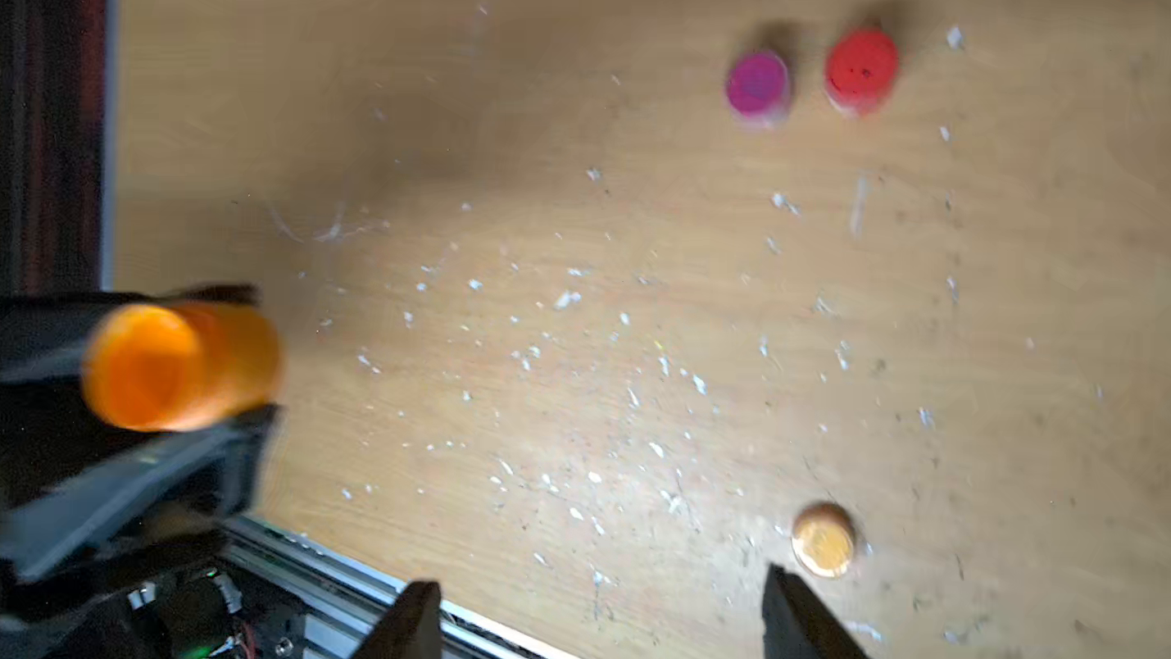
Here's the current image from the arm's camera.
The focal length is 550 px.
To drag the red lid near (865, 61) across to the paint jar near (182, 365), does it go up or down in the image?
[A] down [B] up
[A] down

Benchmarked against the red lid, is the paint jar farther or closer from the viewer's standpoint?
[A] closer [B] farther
[A] closer

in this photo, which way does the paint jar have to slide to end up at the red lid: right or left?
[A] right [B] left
[A] right

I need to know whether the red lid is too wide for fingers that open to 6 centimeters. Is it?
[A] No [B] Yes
[A] No

